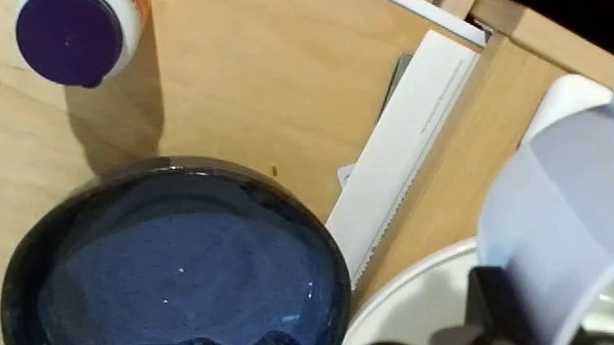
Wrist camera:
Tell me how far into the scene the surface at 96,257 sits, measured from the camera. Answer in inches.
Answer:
17.9 inches
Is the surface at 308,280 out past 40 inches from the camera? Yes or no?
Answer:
no
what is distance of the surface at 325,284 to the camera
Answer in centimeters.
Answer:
45.1 centimeters
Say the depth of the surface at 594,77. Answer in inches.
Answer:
16.6 inches
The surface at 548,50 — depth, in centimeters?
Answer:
41.3 centimeters
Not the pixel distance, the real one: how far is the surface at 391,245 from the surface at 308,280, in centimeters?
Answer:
5.9 centimeters
